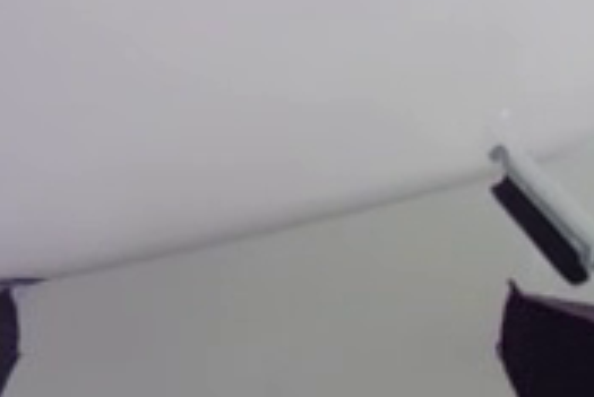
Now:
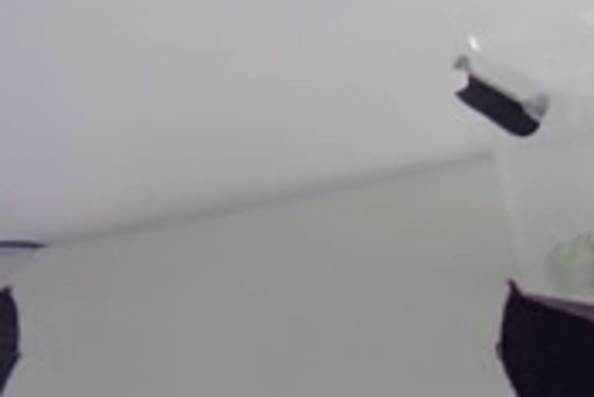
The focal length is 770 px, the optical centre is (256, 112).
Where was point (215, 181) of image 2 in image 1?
[214, 210]
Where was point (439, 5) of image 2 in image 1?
[450, 18]
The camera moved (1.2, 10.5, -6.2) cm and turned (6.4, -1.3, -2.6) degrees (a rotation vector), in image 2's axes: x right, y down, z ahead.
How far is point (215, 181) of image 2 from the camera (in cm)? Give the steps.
Match in image 1: (214, 210)
Lens distortion: small
Corrected for the turn = (214, 210) rotated by (-6.4, 1.3, 2.6) degrees = (224, 297)
Parallax in y = 297 − 181 = 116 px
Pixels from centre = 297 − 112 = 185 px
Depth = (focal length × move down − pixels from centre × move ahead) / parallax = (770 × 10.5 − 185 × (-6.2)) / 116 = (8085 − (-1147)) / 116 = 9232 / 116 = 79.6 cm
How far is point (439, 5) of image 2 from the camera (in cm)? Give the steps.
Match in image 1: (450, 18)
Lens distortion: small
Corrected for the turn = (450, 18) rotated by (-6.4, 1.3, 2.6) degrees = (469, 113)
Parallax in y = 113 − 5 = 108 px
Pixels from centre = 113 − 112 = 1 px
Depth = (focal length × move down − pixels from centre × move ahead) / parallax = (770 × 10.5 − 1 × (-6.2)) / 108 = (8085 − (-6.2)) / 108 = 8091.2 / 108 = 74.9 cm
